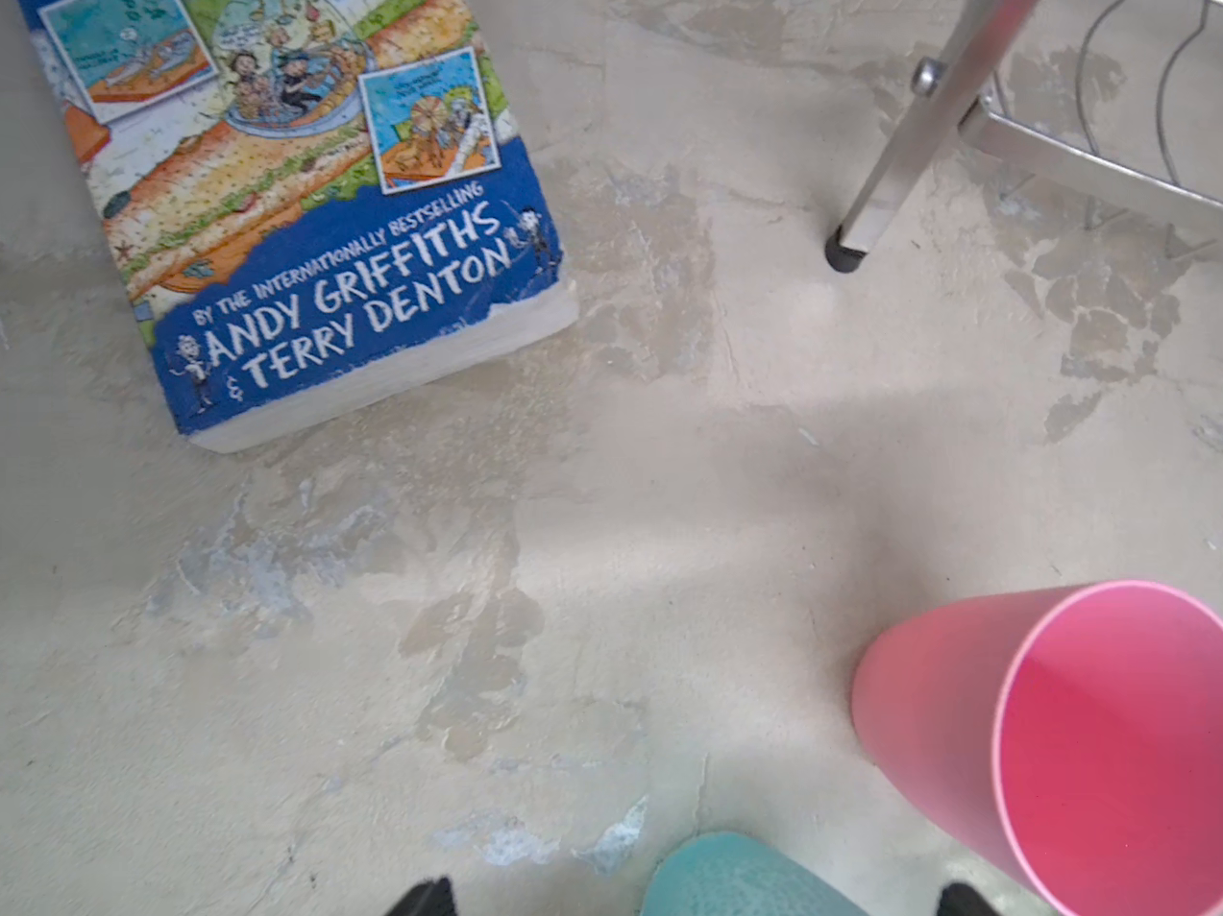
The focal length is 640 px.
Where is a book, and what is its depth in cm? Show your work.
Position in the image: (333, 238)
Opposite edges: (106, 233), (502, 85)
Apparent size = sqrt((502 - 106)**2 + (233 - 85)**2) = 423 px
Physical size ~ 12.8 cm
Distance from the camera = focal length * physical size / apparent size = 640 * 12.8 / 423 = 19.4 cm
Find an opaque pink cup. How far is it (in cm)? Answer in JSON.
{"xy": [1134, 689], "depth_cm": 19.6}
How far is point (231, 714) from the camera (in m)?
0.21
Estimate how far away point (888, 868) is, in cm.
24.7
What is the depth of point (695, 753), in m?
0.24
